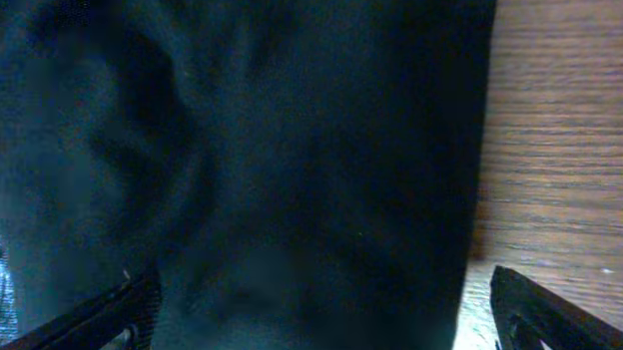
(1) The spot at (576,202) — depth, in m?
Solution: About 0.103 metres
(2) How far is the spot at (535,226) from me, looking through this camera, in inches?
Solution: About 4.1 inches
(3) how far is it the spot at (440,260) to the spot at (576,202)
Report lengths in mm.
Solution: About 46 millimetres
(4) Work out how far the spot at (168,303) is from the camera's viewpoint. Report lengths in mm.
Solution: About 127 millimetres
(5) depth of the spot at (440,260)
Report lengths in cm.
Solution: About 11.1 centimetres
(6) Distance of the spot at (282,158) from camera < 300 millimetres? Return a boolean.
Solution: True
